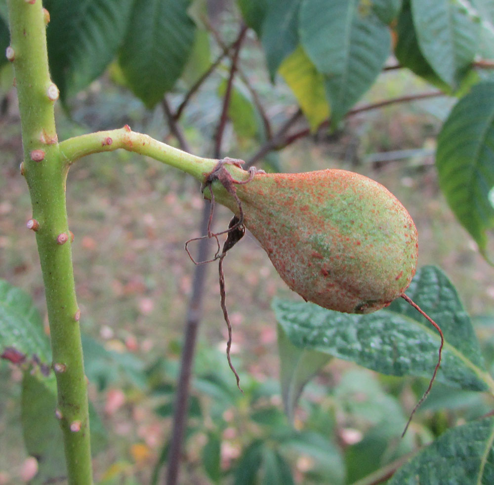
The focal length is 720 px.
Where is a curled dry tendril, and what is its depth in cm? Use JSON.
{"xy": [230, 239], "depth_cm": 15.0}
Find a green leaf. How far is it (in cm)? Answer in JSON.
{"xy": [395, 335], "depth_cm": 18.7}
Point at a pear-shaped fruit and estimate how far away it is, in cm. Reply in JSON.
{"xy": [331, 236], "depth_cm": 13.7}
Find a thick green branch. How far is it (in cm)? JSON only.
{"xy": [141, 147], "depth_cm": 13.2}
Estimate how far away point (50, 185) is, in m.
0.133
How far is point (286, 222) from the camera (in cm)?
14.1
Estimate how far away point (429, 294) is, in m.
0.198
